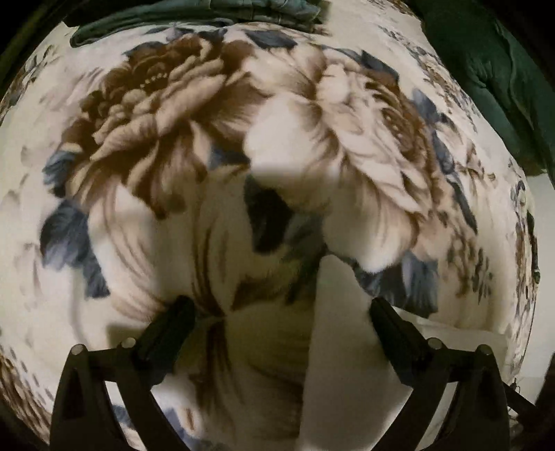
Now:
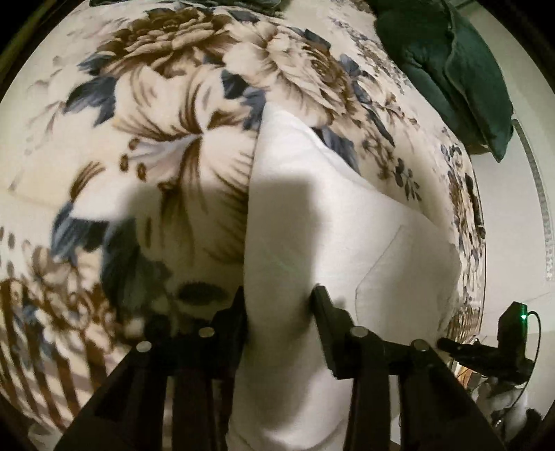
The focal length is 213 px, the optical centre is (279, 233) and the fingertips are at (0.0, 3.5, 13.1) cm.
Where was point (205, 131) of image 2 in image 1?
[229, 314]
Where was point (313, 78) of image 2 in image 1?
[390, 152]
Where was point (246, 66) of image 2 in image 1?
[285, 156]
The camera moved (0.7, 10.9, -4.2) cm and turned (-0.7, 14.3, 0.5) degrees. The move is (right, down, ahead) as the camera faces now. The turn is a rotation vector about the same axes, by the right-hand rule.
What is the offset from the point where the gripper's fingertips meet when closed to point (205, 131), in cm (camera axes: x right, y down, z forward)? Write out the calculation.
Same point in image 1: (229, 314)
Lens distortion: too large to triangulate
Depth by eye ≈ 12.5 cm
Right of the camera ≈ -5.0 cm
Down from the camera ≈ -6.9 cm
From the fingertips = (right, down, depth) - fingertips = (-5.0, -6.9, 12.5) - (0.0, 3.5, 13.1) = (-5.0, -10.4, -0.6) cm
If I closed now, would that point be between the fingertips? no
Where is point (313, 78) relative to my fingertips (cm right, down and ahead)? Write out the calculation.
Same point in image 1: (390, 152)
Lens distortion: too large to triangulate
Depth by eye ≈ 18.4 cm
Right of the camera ≈ 3.6 cm
Down from the camera ≈ -16.8 cm
From the fingertips = (right, down, depth) - fingertips = (3.6, -16.8, 18.4) - (0.0, 3.5, 13.1) = (3.6, -20.3, 5.3) cm
If I closed now, would that point be between the fingertips? no
